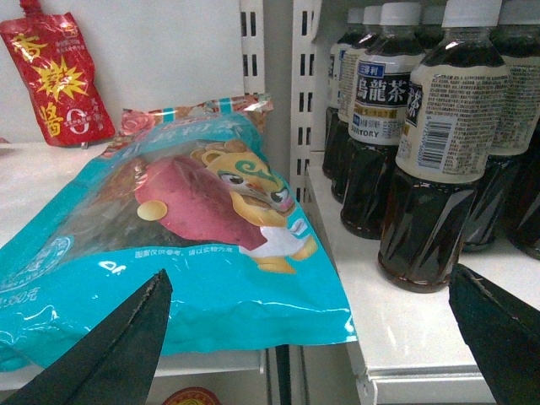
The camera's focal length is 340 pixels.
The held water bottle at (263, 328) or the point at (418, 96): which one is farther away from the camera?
No held water bottle in view
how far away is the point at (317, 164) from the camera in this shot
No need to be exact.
53 cm
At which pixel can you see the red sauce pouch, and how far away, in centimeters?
(55, 81), 43 cm
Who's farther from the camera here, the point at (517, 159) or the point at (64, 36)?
The point at (64, 36)
